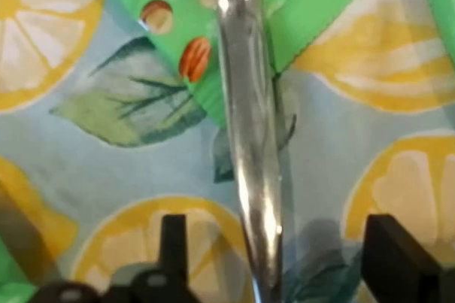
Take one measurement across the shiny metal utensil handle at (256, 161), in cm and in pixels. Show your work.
Real size: about 1.4 cm
Edges: (233, 164), (279, 160)
Apparent size = sqrt((279 - 233)^2 + (164 - 160)^2) = 46 px
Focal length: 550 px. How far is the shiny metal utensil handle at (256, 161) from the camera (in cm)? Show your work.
Distance from the camera = focal length * real size / apparent size = 550 * 1.4 / 46 = 16.7 cm
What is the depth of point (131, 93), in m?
0.19
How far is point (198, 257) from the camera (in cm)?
18.5
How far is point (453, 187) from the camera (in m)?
0.18
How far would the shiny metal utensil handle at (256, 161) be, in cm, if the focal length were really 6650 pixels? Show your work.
Distance from the camera = focal length * real size / apparent size = 6650 * 1.4 / 46 = 202.4 cm
